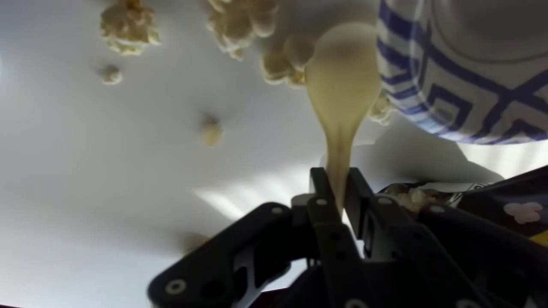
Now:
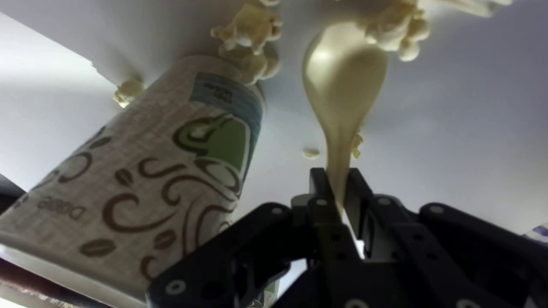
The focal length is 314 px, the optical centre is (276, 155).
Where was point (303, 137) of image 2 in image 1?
[72, 46]
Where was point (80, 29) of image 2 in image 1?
out of view
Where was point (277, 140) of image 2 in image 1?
[53, 71]
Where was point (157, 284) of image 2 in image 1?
on the gripper
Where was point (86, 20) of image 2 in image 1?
out of view
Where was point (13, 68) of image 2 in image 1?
out of view
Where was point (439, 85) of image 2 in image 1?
out of view
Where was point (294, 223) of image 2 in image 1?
on the gripper
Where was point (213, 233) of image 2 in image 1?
on the gripper
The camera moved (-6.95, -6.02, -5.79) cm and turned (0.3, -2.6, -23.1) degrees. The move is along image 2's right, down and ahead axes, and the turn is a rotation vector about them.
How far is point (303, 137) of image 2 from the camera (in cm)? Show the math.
In image 1: (72, 46)
Lens distortion: small
With the camera's turn undone = (72, 46) rotated by (-0.3, 2.6, 23.1) degrees = (148, -16)
Parallax in x = 148 − 303 = -155 px
Pixels from centre = 148 − 276 = -128 px
Depth = (focal length × move right − pixels from centre × move ahead) ÷ parallax = (314 × (-6.95) − (-128) × (-5.79)) ÷ (-155) = (-2182.3 − 741.12) ÷ (-155) = -2923.42 ÷ (-155) = 18.9 cm
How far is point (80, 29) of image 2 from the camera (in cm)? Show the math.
In image 1: out of view, so can't triangulate
Estimated depth ≈ 17.5 cm
